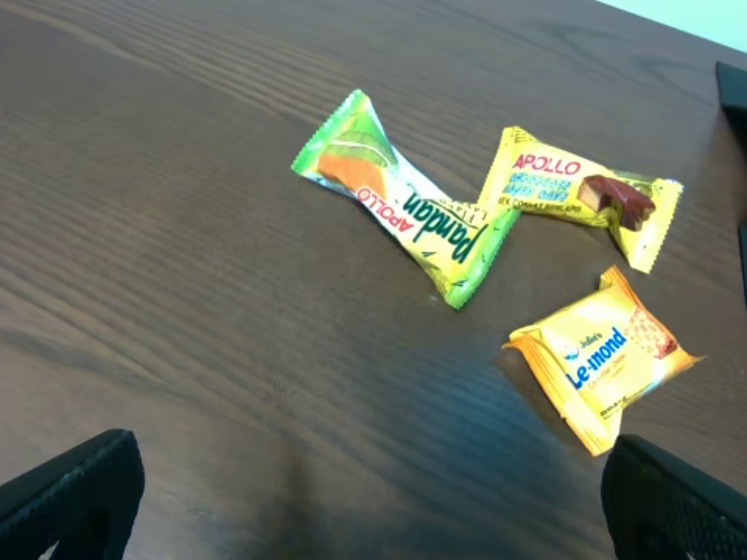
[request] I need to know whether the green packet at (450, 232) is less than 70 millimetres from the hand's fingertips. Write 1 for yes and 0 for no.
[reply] 0
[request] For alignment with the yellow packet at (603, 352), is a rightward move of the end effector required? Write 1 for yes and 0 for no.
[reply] 1
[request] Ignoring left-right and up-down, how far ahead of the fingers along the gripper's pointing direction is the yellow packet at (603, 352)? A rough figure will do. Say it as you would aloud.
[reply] One hundred twelve millimetres.
